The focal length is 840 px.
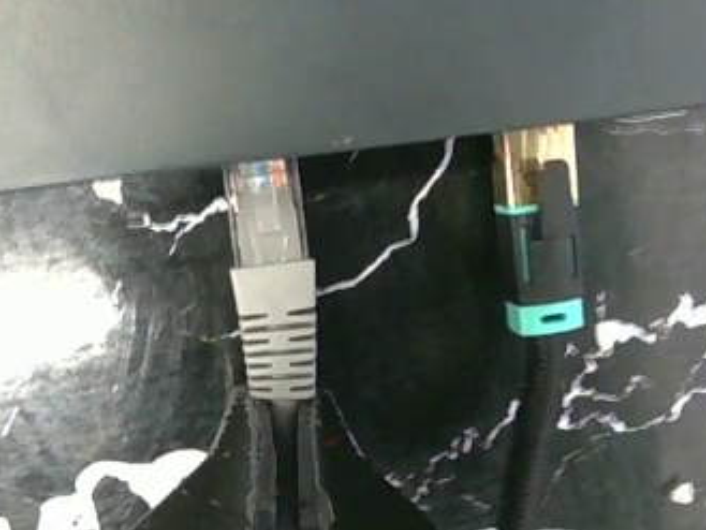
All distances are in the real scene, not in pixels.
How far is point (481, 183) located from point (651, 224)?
0.03m

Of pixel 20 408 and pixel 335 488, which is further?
pixel 20 408

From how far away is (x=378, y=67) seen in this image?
12.2cm

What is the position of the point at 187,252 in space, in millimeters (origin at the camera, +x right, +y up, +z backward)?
(-29, 2, -148)

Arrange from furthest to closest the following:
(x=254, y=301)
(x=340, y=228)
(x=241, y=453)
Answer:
1. (x=340, y=228)
2. (x=254, y=301)
3. (x=241, y=453)

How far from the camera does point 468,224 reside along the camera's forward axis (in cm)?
15.5

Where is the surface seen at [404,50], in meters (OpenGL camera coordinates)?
(0.007, 0.030, -0.122)

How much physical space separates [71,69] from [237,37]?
0.02 m

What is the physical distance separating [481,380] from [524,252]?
28mm

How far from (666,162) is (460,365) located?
53 mm

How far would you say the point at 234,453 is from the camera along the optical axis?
0.358 ft

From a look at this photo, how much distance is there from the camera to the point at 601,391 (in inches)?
6.45

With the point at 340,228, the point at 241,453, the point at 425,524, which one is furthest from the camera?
the point at 340,228

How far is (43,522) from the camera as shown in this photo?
151 millimetres

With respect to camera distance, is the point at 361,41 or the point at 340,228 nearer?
the point at 361,41

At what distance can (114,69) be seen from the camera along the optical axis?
116 millimetres

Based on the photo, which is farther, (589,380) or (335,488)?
(589,380)

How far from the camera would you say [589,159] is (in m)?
0.16

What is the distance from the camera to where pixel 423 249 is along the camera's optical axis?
155mm

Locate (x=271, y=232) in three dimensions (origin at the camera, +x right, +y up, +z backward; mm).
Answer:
(-13, 5, -129)

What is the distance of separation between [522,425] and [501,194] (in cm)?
4.6

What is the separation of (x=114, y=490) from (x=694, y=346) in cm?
11.4

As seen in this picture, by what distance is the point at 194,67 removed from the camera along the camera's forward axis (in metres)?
0.12
